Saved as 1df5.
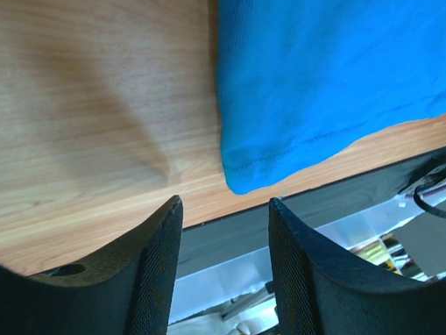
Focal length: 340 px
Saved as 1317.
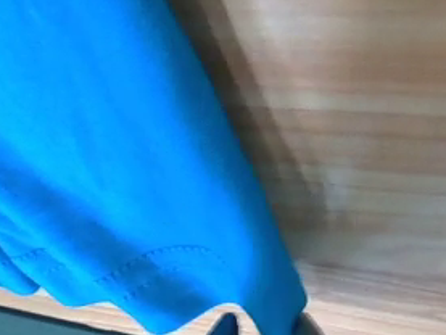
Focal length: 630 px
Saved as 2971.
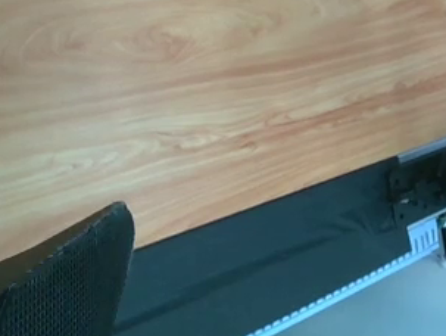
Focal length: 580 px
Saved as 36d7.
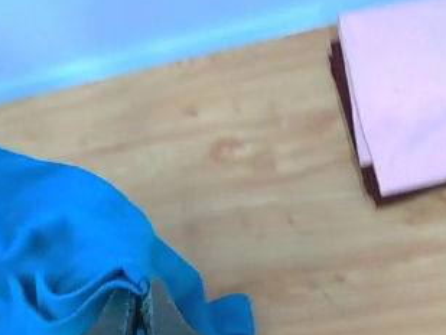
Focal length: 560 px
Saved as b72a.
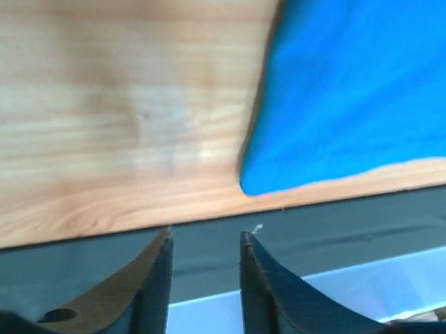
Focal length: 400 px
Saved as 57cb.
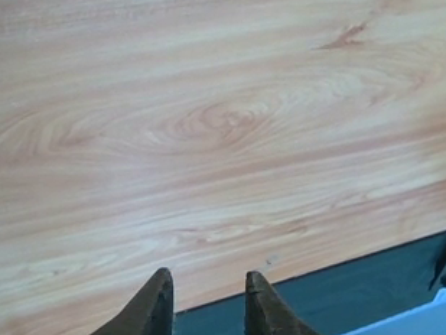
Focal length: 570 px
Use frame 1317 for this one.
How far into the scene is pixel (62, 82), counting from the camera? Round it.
11 centimetres
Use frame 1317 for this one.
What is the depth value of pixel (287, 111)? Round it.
10 centimetres
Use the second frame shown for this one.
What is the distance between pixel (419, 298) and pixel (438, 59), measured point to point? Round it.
7 centimetres
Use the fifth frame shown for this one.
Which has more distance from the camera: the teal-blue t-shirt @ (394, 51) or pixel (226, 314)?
Pixel (226, 314)
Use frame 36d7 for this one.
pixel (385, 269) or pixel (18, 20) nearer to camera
Pixel (385, 269)
